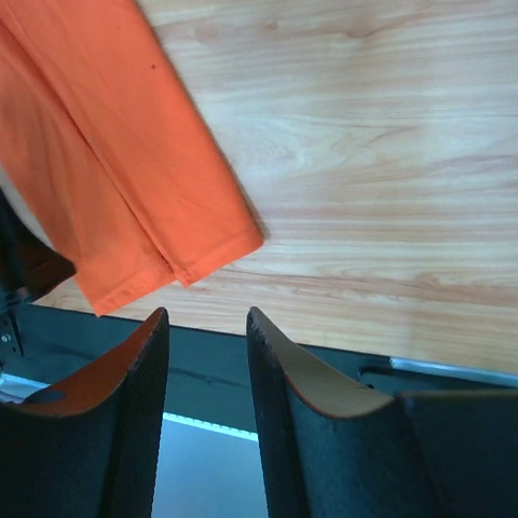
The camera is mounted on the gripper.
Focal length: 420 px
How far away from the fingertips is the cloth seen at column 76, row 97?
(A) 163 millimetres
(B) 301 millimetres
B
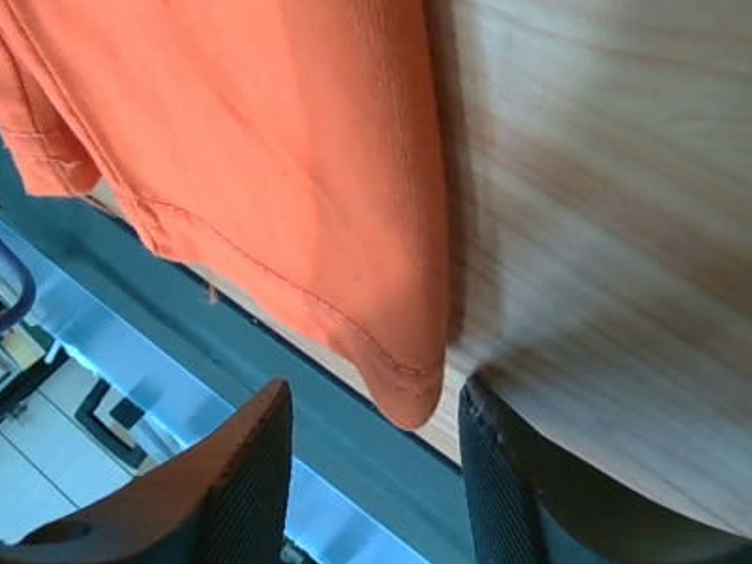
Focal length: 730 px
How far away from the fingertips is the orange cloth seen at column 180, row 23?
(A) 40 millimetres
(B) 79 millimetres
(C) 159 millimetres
B
